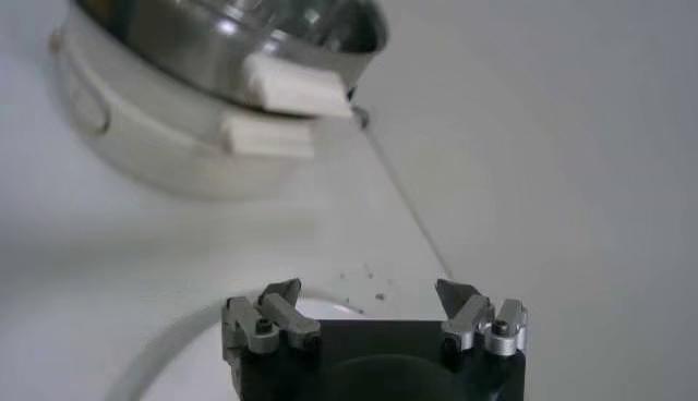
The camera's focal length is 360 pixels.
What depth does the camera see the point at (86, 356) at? The point at (86, 356) sits 26 centimeters from the camera.
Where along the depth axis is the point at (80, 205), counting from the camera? The point at (80, 205) is at a depth of 30 centimeters.
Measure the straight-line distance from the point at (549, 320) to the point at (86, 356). The point at (86, 356) lies at a distance from the point at (549, 320) of about 49 centimeters.
